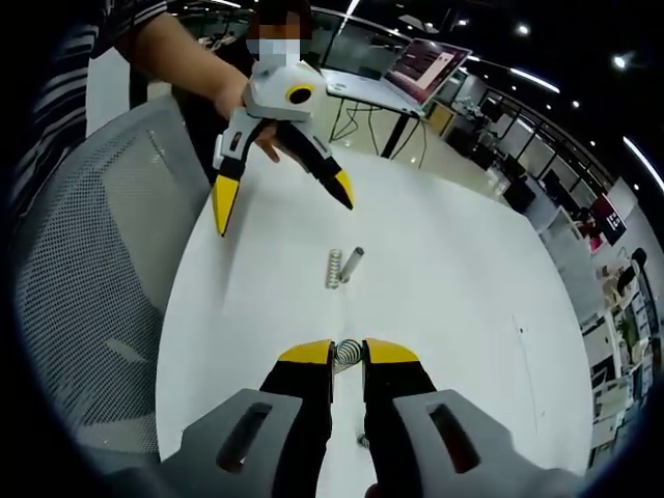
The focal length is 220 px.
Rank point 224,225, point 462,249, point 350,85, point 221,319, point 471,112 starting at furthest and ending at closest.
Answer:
1. point 471,112
2. point 350,85
3. point 462,249
4. point 221,319
5. point 224,225

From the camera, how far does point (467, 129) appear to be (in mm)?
3824

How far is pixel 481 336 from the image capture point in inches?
11.12

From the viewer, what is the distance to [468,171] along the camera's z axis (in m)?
3.403

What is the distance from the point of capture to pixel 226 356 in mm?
176

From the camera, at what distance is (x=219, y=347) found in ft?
0.586

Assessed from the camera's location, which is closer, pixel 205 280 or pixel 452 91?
pixel 205 280

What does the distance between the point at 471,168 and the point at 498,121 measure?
171.1cm

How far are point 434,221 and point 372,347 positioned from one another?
0.402 meters

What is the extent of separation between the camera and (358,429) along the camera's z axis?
6.47 inches

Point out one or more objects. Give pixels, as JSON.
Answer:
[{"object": "grey mesh chair", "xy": [93, 258]}]

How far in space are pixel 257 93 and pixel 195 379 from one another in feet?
0.907

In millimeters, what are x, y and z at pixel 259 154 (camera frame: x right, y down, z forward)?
(-165, -190, 404)

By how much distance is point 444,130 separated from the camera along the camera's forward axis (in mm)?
3996

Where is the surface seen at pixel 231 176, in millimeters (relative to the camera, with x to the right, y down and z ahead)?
(-93, -60, 166)

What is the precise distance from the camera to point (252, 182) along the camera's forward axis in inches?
13.58

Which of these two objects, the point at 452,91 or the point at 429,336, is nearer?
the point at 429,336

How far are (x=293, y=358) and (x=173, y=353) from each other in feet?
0.565
